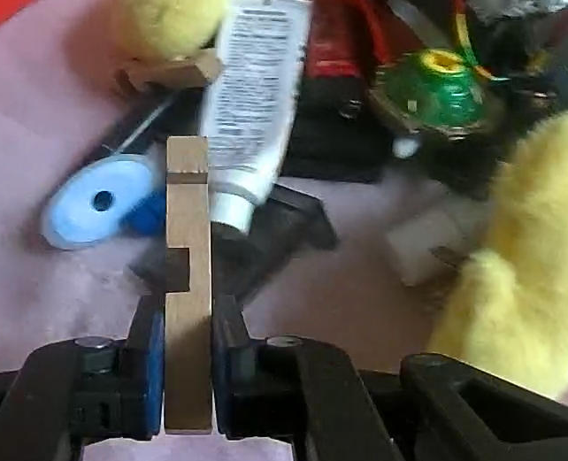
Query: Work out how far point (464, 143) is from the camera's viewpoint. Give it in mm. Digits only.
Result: 244
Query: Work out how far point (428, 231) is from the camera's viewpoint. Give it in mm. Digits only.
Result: 226
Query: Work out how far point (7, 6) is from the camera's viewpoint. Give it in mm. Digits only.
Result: 348
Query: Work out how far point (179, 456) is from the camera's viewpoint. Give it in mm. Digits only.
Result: 210
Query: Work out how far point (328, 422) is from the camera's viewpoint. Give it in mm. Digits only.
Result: 78
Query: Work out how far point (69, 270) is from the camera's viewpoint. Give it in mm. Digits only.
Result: 256
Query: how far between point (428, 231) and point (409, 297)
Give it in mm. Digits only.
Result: 26
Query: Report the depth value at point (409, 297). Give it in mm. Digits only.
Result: 235
